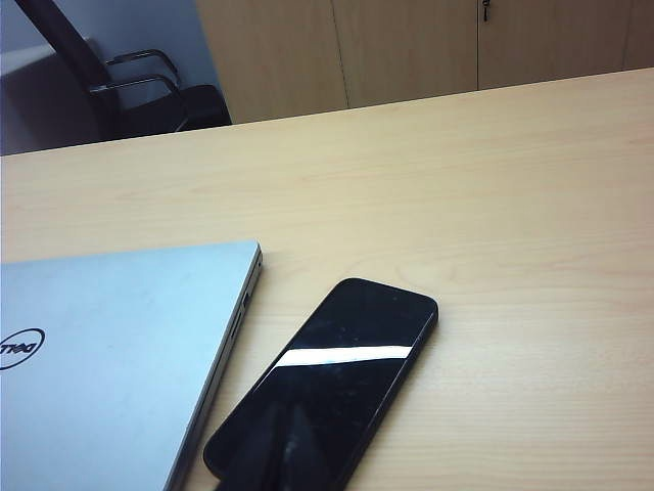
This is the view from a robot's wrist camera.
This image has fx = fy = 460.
Give the depth of the phone seen at (327, 384) relative to the camera. Answer in cm. Reply in plain English.
The phone seen at (327, 384) sits 27.6 cm from the camera.
does point (609, 313) sit closer to the lens than point (413, 434) does
No.
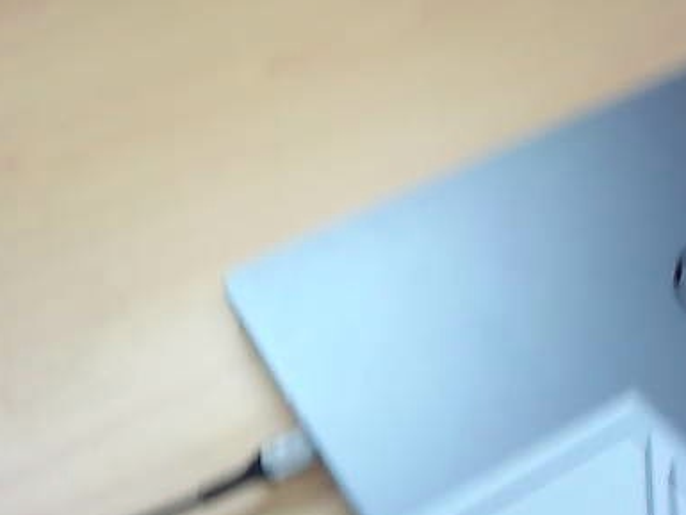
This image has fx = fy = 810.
Give the depth of point (571, 57) relative to the camera. Answer in cm. Reply in plain English.
Point (571, 57) sits 44.5 cm from the camera.
does point (549, 88) sit closer to the lens than point (539, 248) does
No.
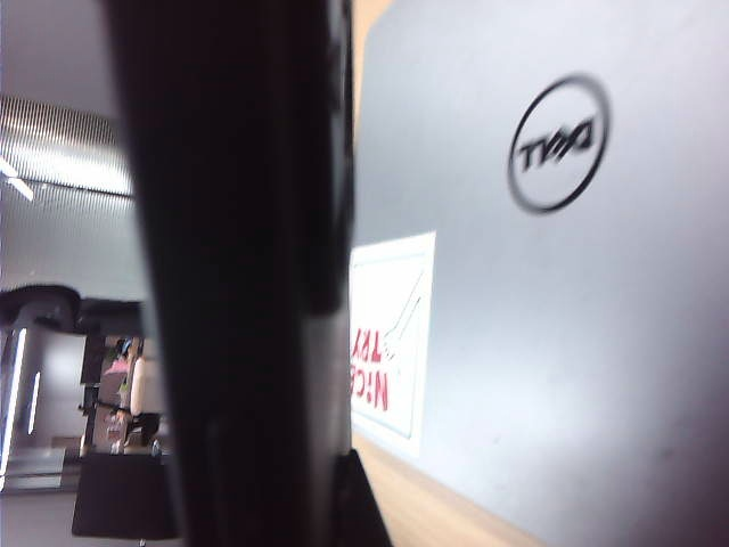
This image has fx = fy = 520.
Give the depth of the laptop seen at (547, 286) relative to the camera. Answer in cm. Reply in plain English.
The laptop seen at (547, 286) sits 15.3 cm from the camera.
does point (369, 321) sit closer to the lens than point (703, 47) does
No.
